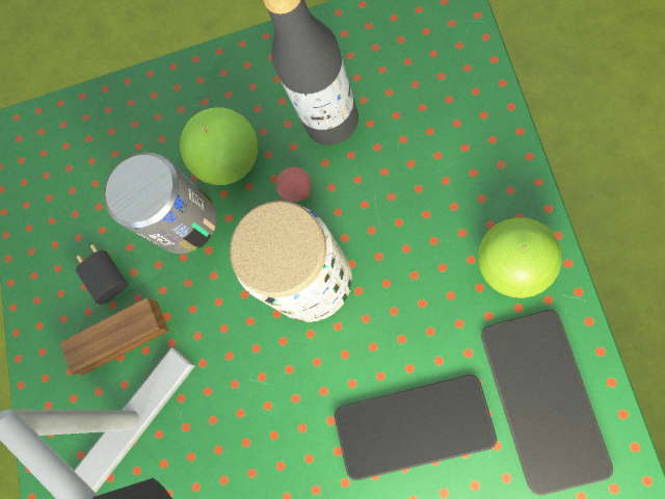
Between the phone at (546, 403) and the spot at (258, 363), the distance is 0.277 meters.
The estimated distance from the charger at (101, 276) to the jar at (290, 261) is 0.259 meters.
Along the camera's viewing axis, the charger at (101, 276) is 0.662 meters out.
